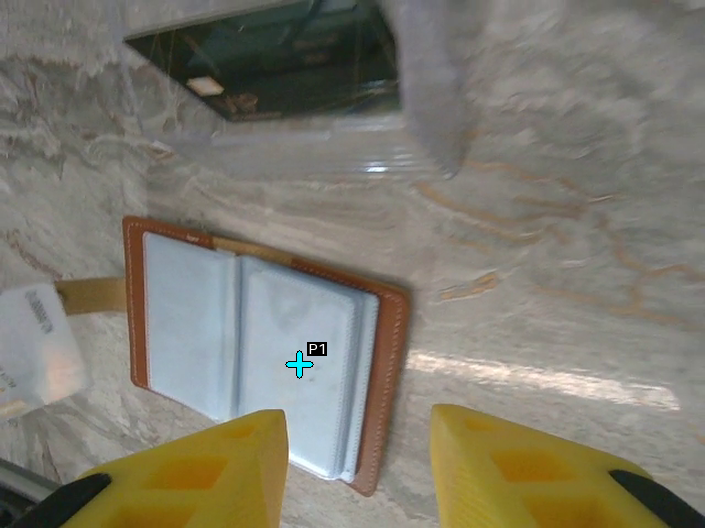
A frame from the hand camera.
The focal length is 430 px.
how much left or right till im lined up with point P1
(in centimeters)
2.5 centimetres left.
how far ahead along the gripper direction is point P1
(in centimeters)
8.5 centimetres.
